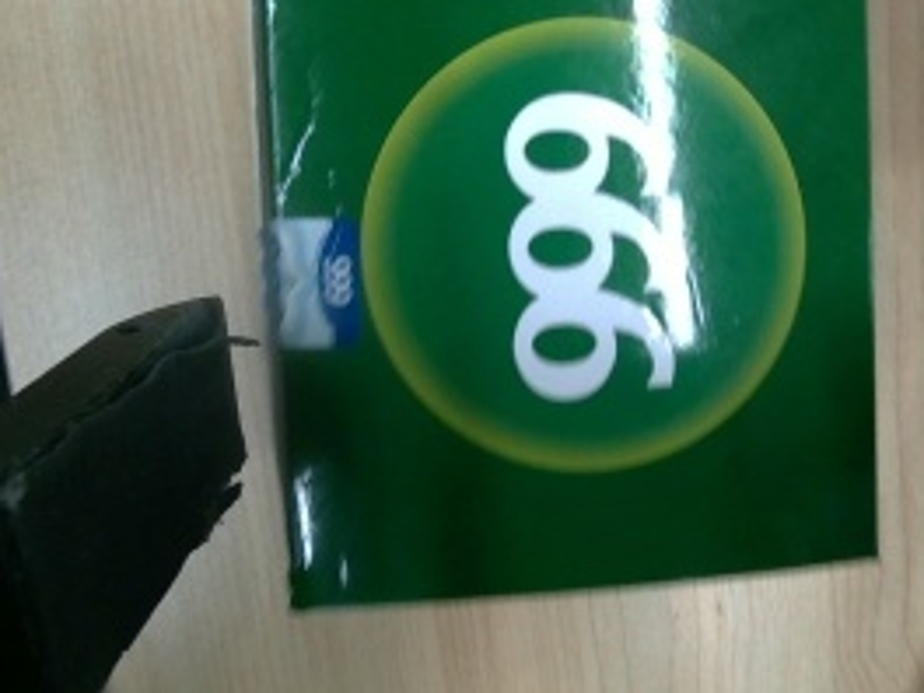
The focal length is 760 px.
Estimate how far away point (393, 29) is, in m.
0.09
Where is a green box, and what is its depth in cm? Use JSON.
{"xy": [565, 96], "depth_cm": 9.0}
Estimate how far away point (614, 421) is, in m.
0.09
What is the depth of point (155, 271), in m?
0.16
